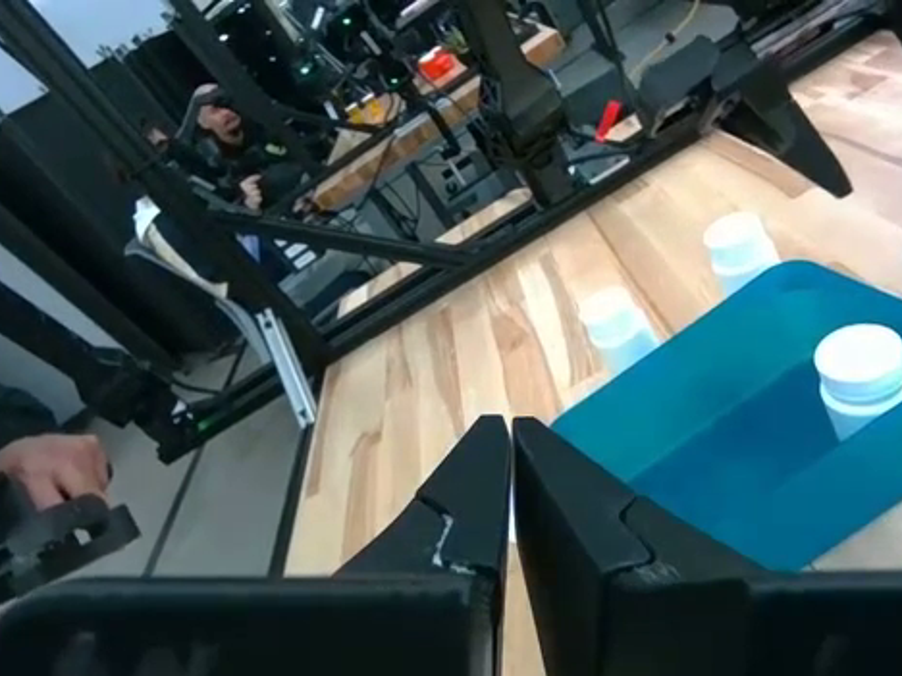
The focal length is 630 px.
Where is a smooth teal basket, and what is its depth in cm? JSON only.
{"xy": [702, 426], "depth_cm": 39.8}
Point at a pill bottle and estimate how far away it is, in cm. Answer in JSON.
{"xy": [741, 247], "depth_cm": 40.0}
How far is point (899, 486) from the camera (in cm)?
29.0
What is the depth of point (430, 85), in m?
1.80
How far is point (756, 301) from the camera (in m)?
0.37
